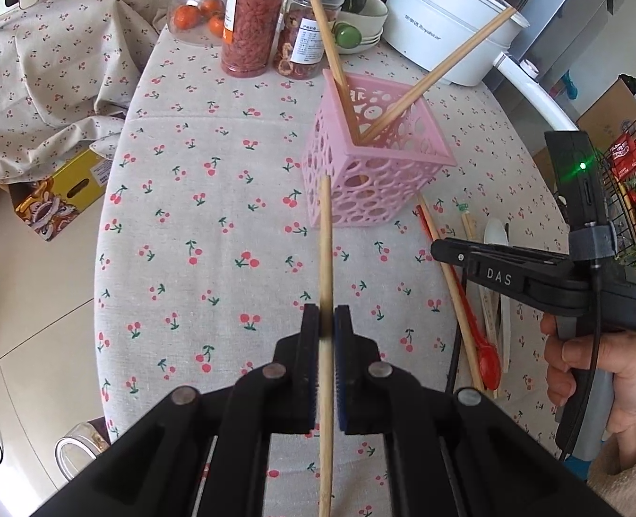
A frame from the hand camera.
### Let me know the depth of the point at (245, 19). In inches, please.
about 8.0 in

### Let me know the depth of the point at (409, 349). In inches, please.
about 8.4 in

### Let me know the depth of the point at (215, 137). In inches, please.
about 9.3 in

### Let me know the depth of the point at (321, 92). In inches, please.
about 11.5 in

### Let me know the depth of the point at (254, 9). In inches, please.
about 7.6 in

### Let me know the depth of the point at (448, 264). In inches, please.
about 9.3 in

